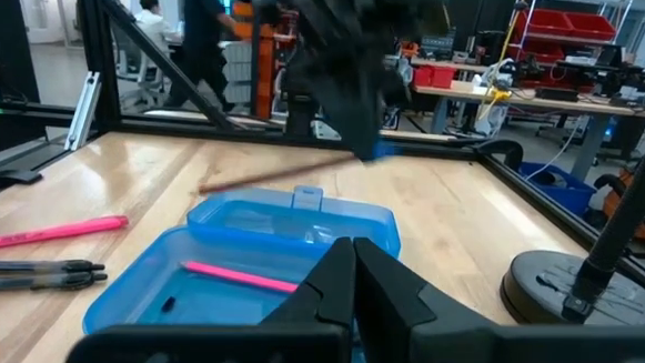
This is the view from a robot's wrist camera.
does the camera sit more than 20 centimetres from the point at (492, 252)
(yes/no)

Yes.

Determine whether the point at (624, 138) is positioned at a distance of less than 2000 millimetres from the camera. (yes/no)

No.

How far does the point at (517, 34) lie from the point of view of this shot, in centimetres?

The point at (517, 34) sits about 339 centimetres away.

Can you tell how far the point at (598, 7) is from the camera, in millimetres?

About 4289 millimetres from the camera.

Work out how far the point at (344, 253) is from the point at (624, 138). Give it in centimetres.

It comes to 411 centimetres.

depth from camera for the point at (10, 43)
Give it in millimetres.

About 2260 millimetres from the camera.

